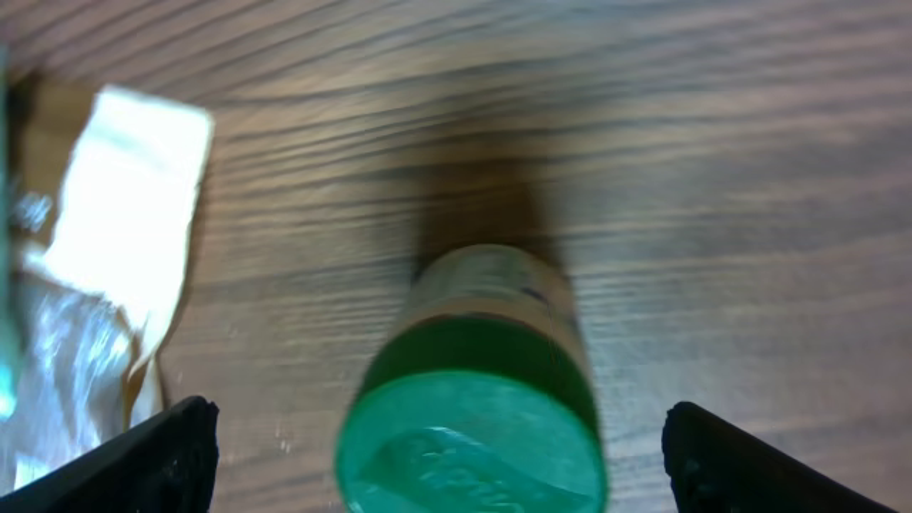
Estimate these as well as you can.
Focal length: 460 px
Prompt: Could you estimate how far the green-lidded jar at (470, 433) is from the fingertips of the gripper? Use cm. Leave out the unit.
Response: 0.6

